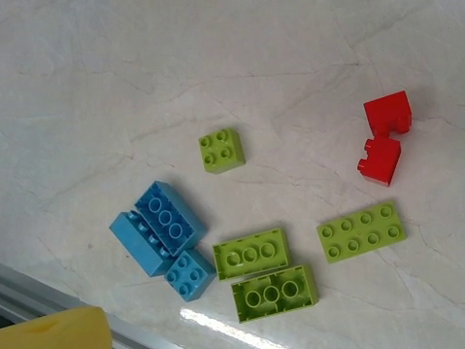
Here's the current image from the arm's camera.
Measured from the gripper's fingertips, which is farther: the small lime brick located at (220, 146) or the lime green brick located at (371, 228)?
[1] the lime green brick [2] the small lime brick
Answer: 2
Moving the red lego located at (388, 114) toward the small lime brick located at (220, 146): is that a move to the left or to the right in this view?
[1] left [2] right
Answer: 1
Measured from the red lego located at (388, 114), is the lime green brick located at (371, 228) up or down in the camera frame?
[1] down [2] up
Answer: 1
